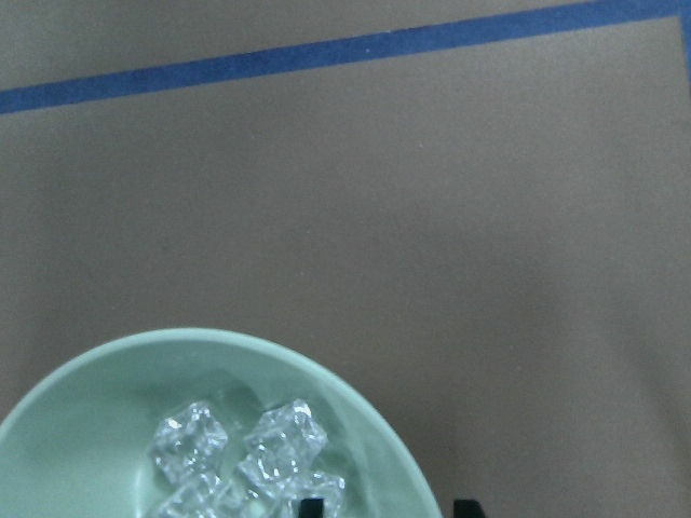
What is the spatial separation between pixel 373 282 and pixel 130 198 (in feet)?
0.331

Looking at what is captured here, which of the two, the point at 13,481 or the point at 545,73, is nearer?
the point at 13,481

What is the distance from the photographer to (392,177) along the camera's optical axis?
18.5 centimetres

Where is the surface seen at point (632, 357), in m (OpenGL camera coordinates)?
(0.098, -0.035, -0.172)

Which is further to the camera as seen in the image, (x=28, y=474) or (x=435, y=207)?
(x=435, y=207)

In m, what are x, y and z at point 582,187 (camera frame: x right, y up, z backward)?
(0.083, 0.025, -0.177)

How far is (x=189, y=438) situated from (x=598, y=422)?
0.143 meters

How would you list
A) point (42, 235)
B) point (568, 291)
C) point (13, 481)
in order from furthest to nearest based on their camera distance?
point (42, 235), point (568, 291), point (13, 481)

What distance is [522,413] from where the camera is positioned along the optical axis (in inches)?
6.91

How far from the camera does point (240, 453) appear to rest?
177mm

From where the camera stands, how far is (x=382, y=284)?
0.183 metres

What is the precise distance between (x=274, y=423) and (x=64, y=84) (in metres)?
0.159

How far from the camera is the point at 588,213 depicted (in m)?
0.176

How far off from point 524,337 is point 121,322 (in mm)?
151

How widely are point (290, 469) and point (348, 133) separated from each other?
0.123 metres

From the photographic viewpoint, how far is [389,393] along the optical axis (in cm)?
18.1

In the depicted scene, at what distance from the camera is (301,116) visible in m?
0.190

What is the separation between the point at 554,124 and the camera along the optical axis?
0.179m

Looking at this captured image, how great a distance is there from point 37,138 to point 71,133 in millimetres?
15

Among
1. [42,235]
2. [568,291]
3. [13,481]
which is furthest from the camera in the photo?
[42,235]

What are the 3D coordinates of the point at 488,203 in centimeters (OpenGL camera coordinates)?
(5.1, 1.9, -18.0)

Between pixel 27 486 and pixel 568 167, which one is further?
pixel 568 167

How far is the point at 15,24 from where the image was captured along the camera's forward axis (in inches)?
8.13
